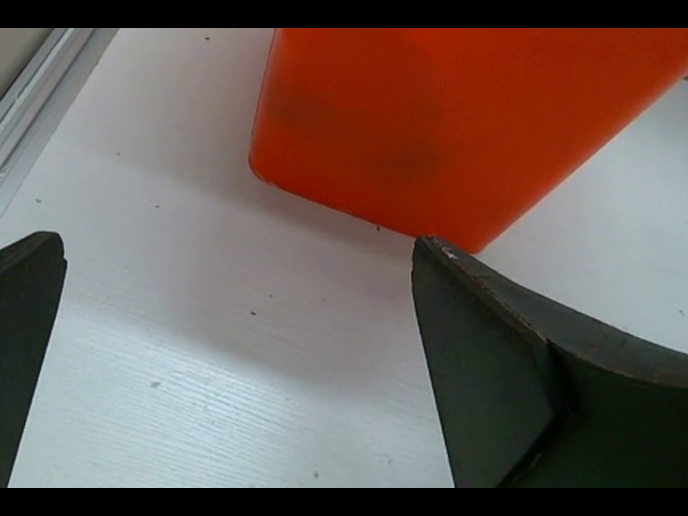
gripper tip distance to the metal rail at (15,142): 44.7cm
